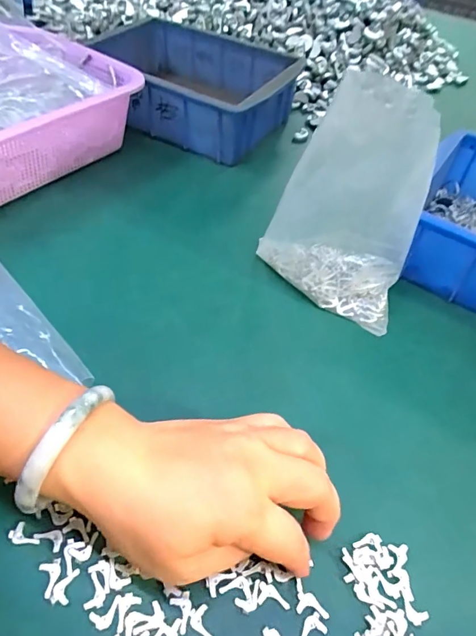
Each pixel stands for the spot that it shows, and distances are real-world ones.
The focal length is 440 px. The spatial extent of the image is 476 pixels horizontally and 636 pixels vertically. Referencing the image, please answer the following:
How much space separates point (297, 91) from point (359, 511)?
54.1 cm

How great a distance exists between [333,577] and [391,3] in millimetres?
798

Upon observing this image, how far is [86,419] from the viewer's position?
0.208m

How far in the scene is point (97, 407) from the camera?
0.217 m

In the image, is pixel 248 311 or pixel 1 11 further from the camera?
pixel 1 11

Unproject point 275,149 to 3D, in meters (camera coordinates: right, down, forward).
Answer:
(0.045, -0.205, 0.537)

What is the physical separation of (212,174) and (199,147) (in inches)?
1.91

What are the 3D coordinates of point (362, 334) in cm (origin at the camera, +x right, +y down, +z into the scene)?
(10.1, 1.4, 35.9)

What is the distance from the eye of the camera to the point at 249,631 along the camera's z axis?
8.76 inches

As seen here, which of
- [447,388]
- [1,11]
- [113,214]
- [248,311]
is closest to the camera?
[447,388]

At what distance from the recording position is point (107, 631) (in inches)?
8.61

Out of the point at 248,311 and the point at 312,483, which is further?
the point at 248,311

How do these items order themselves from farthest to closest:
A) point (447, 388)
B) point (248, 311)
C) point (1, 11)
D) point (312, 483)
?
point (1, 11) → point (248, 311) → point (447, 388) → point (312, 483)

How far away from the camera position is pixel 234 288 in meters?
0.385

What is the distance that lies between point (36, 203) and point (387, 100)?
1.133 ft

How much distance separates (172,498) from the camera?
19.4 centimetres

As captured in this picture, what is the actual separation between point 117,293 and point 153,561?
23.0 centimetres

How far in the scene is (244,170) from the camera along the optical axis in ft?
1.662

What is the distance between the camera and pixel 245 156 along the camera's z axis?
51.8 cm

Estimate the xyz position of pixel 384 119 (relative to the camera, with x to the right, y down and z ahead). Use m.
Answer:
(0.091, -0.124, 0.276)

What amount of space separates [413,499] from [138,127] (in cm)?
49.1

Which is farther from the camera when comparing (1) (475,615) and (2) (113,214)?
(2) (113,214)

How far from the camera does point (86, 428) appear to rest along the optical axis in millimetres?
207
